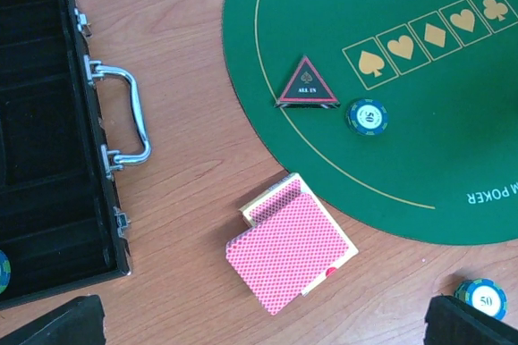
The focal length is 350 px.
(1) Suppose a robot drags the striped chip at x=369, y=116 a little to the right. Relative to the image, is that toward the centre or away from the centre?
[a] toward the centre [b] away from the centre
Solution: [b]
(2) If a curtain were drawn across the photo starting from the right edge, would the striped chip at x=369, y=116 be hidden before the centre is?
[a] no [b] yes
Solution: [b]
